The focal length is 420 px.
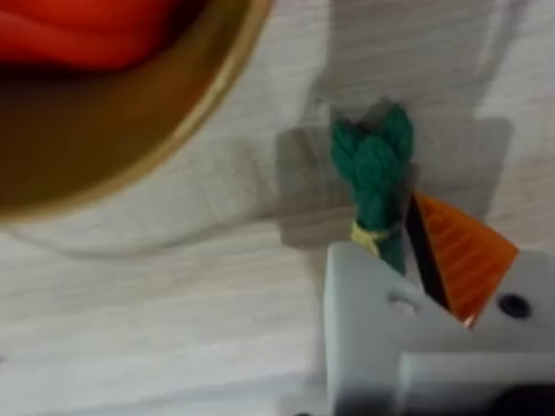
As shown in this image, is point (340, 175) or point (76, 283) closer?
point (340, 175)

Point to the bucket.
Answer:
(191, 116)

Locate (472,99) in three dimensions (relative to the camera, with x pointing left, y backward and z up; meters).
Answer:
(-0.084, -0.176, 0.046)

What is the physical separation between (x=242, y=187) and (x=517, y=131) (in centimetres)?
12.7

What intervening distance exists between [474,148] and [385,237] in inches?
2.25

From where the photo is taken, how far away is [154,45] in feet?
0.511

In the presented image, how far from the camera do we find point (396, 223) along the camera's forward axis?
193mm

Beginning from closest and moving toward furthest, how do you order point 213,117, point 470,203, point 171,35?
1. point 171,35
2. point 213,117
3. point 470,203

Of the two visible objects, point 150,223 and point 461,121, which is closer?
point 461,121

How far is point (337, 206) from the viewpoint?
199 millimetres

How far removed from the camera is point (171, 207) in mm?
197

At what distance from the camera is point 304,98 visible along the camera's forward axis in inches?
6.87

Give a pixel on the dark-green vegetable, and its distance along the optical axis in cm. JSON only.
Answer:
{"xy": [372, 168], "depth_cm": 18.4}

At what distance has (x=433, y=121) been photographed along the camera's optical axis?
0.591 feet

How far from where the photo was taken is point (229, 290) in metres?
0.219

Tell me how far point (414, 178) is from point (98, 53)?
13.9 cm

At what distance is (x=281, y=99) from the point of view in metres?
0.175

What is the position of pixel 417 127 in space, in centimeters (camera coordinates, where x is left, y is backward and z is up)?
(-6.2, -18.1, 3.5)

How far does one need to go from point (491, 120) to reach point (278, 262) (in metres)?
0.120
